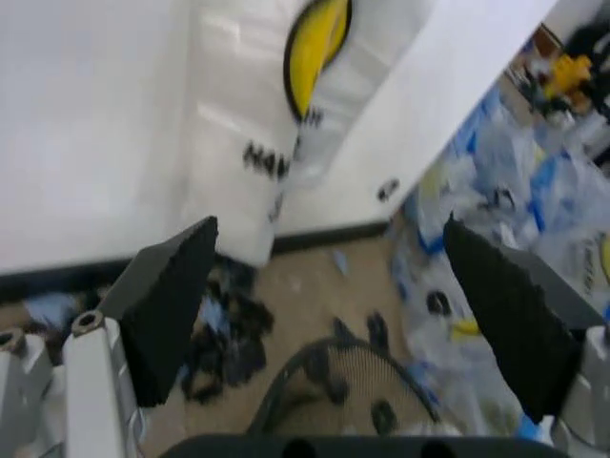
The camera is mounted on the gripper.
Give the 3D distance separating the spot at (478, 424) and the spot at (44, 125).
Answer: roughly 805 mm
Camera-to-spot at (383, 92) range?
Answer: Depth: 495 mm.
how far is it the spot at (383, 92) to the spot at (279, 199)
Answer: ~268 mm
In this picture, how far from the camera is the spot at (478, 424)?
Answer: 645 mm, roughly.
closer one? the spot at (350, 259) / the spot at (179, 411)
Answer: The spot at (179, 411) is closer to the camera.
